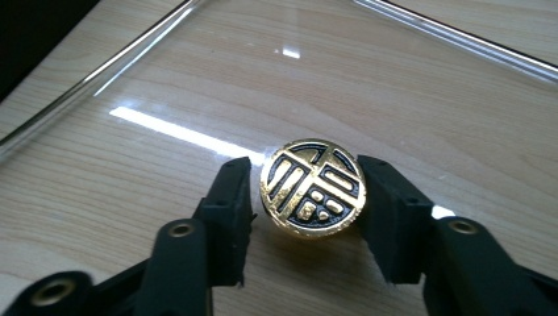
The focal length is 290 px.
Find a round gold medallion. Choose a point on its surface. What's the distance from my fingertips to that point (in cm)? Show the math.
Where the fingertips would meet: at (301, 174), depth ≈ 11.2 cm
Round gold medallion: at (312, 187), depth ≈ 8.5 cm
Forward = object depth − fingertip depth = 8.5 − 11.2 = -2.7 cm
Right of the fingertips ≈ 0.1 cm
Down from the fingertips ≈ 0.2 cm
Straight-line distance = √(forward² + right² + down²) = √((-2.7)² + 0.1² + 0.2²) = 2.7 cm
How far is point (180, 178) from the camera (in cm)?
12.4
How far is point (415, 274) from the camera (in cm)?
7.3
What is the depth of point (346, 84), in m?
0.14
